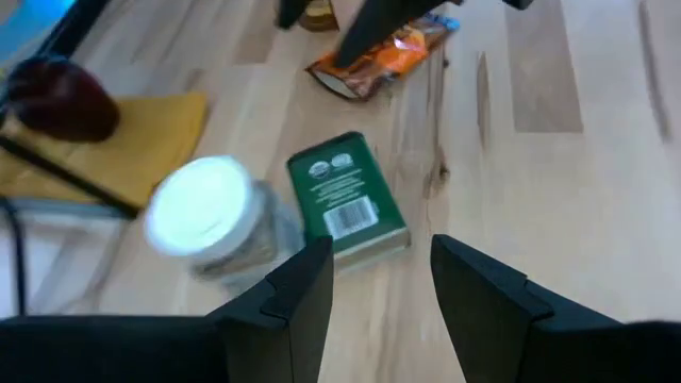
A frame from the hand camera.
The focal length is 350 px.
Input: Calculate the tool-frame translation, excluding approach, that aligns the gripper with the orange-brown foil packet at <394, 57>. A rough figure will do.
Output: right 3 cm and up 7 cm
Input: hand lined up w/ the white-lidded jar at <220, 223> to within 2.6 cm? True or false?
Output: false
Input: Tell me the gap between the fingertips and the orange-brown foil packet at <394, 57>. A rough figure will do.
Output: 23 cm
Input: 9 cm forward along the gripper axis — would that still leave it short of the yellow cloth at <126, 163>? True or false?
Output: true
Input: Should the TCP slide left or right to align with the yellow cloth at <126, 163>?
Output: left
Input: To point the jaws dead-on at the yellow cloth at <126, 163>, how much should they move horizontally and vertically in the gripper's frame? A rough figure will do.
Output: left 20 cm and down 2 cm
